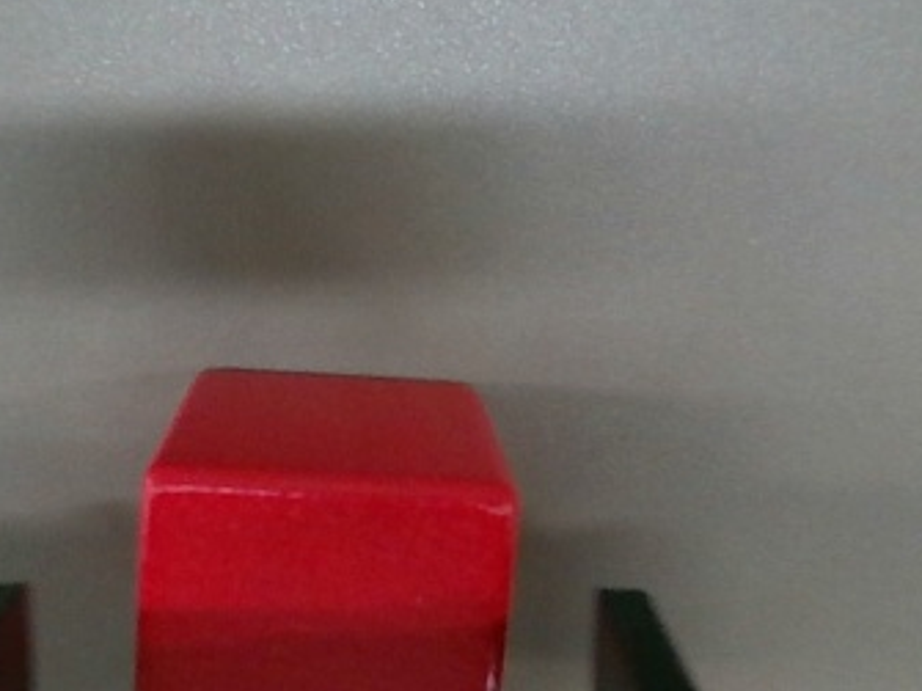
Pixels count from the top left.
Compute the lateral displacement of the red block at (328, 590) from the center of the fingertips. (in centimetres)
Right by 0.4 centimetres
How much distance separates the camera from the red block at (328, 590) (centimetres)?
14.2 centimetres
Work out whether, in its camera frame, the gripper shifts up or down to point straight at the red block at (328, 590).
Up
